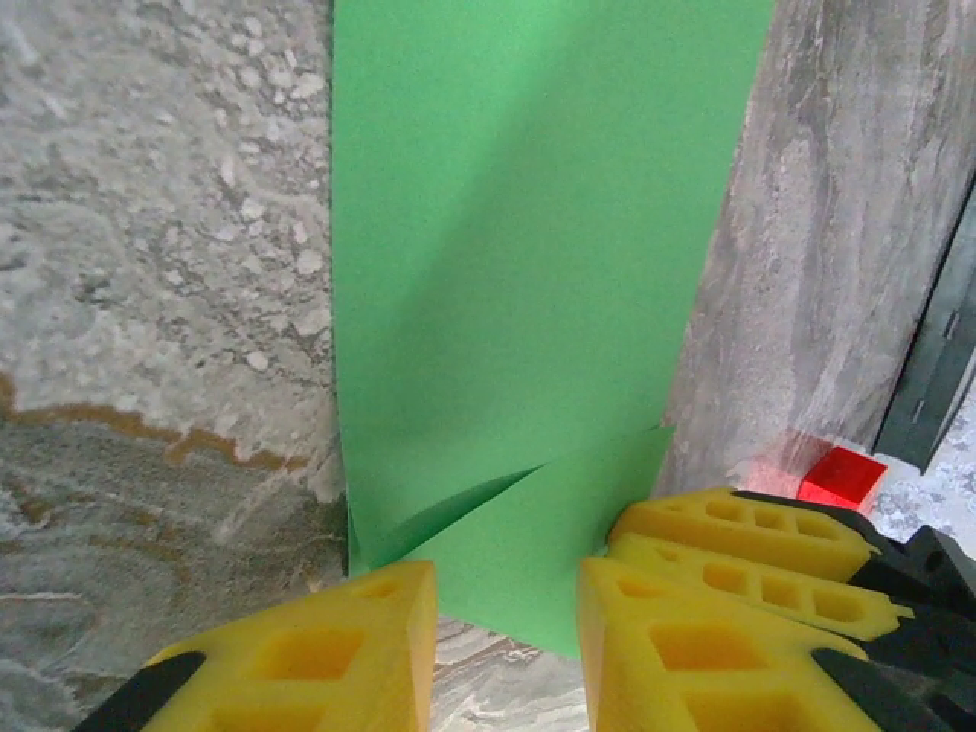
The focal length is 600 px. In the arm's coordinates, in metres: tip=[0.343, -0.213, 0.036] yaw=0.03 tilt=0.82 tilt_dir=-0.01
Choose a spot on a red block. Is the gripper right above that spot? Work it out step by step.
Red block: pixel (845, 479)
Going straight down, the gripper lands at: (417, 529)
Offset right in the picture ~ 0.303 m
Offset up in the picture ~ -0.152 m, after correcting for the viewing angle (in raw pixels, the point is above the landing spot)
Picture right, in the arm's axes = (cos(yaw), sin(yaw)) = (cos(0.03), sin(0.03)) = (1.000, 0.030)
Picture up, in the arm's axes = (-sin(yaw), cos(yaw)) = (-0.030, 1.000)
Move = offset right * picture right + offset up * picture up = 0.303 * (1.000, 0.030) + (-0.152) * (-0.030, 1.000) = (0.308, -0.143) m
Goal = tip + move = (0.343, -0.213) + (0.308, -0.143) = (0.651, -0.356) m
Distance to move = sqrt(0.308**2 + (-0.143)**2) = 0.340 m
Lined up (within 0.02 m)? 0.340 >= 0.02, so no
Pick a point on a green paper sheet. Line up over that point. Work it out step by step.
Green paper sheet: pixel (534, 148)
Going straight down, the gripper lands at: (417, 529)
Offset right in the picture ~ 0.028 m
Offset up in the picture ~ 0.061 m
Picture right, in the arm's axes = (cos(yaw), sin(yaw)) = (cos(0.03), sin(0.03)) = (1.000, 0.030)
Picture up, in the arm's axes = (-sin(yaw), cos(yaw)) = (-0.030, 1.000)
Move = offset right * picture right + offset up * picture up = 0.028 * (1.000, 0.030) + 0.061 * (-0.030, 1.000) = (0.026, 0.062) m
Goal = tip + move = (0.343, -0.213) + (0.026, 0.062) = (0.369, -0.151) m
Distance to move = sqrt(0.026**2 + 0.062**2) = 0.067 m
Lined up already (within 0.02 m)? 0.067 >= 0.02, so no
